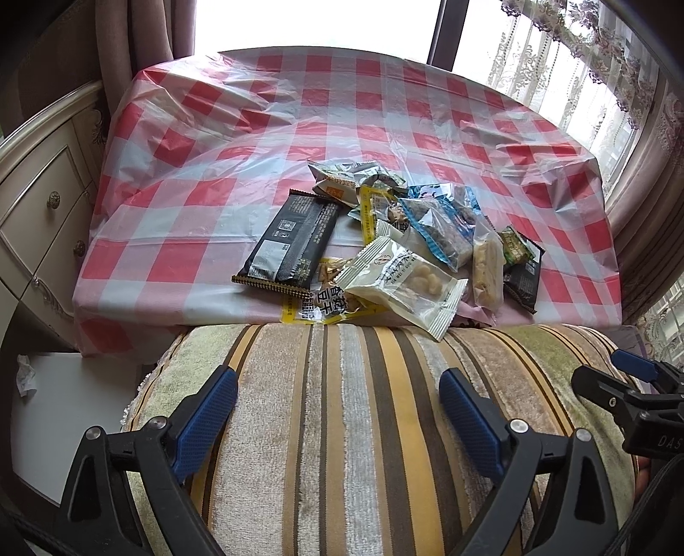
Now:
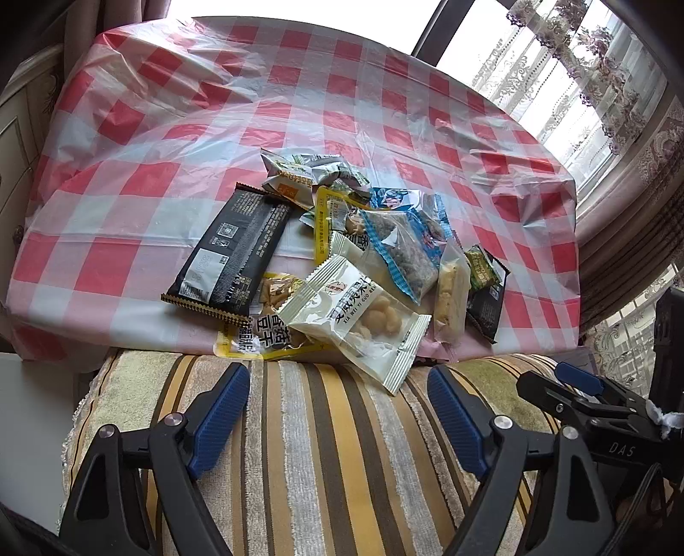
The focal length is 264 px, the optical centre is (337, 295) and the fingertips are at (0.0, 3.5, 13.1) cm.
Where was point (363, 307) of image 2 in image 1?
[407, 272]
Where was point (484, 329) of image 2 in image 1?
[522, 300]
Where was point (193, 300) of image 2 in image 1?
[261, 279]
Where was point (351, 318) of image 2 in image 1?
[397, 280]
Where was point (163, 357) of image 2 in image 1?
[230, 328]
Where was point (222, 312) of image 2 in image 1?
[287, 286]
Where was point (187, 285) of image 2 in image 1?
[255, 268]
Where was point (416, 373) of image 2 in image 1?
[459, 330]
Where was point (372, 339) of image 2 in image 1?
[417, 298]
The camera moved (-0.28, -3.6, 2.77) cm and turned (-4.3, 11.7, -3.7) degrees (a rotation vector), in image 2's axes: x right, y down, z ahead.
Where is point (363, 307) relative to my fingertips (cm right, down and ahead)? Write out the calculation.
Match in image 1: (407, 272)
Lens distortion: small
With the camera's turn undone = (407, 272) rotated by (4.3, -11.7, 3.7) degrees = (354, 256)
Disparity in y = 256 − 307 = -51 px
Pixels from centre = 256 − 295 = -39 px
Depth = (focal length × move down − pixels from centre × move ahead) ÷ disparity = (264 × (-3.6) − (-39) × 2.77) ÷ (-51) = (-950.4 − (-108.03)) ÷ (-51) = -842.37 ÷ (-51) = 16.5 cm
Right of the camera = (x − centre x) × depth ÷ focal length = (363 − 337) × 16.5 ÷ 264 = 1.6 cm
Down from the camera = (y − centre y) × depth ÷ focal length = (307 − 295) × 16.5 ÷ 264 = 0.8 cm
From the fingertips = (right, down, depth) − fingertips = (1.6, 0.8, 16.5) − (0.0, 3.5, 13.1) = (1.6, -2.7, 3.4) cm
Is that point where the fingertips would close? no
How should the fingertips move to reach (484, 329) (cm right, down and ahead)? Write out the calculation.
Match in image 1: (522, 300)
Lens distortion: large, but it mostly cancels out here
With the camera's turn undone = (522, 300) rotated by (4.3, -11.7, 3.7) degrees = (451, 290)
Disparity in y = 290 − 329 = -39 px
Pixels from centre = 290 − 295 = -5 px
Depth = (focal length × move down − pixels from centre × move ahead) ÷ disparity = (264 × (-3.6) − (-5) × 2.77) ÷ (-39) = (-950.4 − (-13.85)) ÷ (-39) = -936.55 ÷ (-39) = 24.0 cm
Right of the camera ≈ 15.1 cm
Down from the camera ≈ 3.5 cm
From the fingertips = (right, down, depth) − fingertips = (15.1, 3.5, 24.0) − (0.0, 3.5, 13.1) = (15.1, 0.0, 10.9) cm
Is that point where the fingertips would close? no
